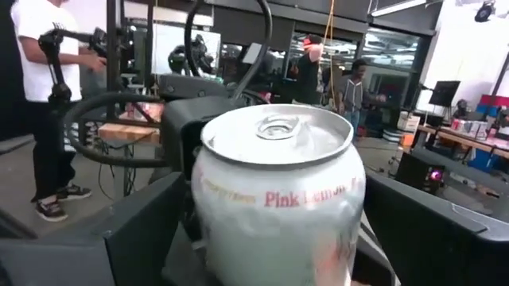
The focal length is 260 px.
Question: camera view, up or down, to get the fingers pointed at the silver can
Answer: Go up to aim at the silver can.

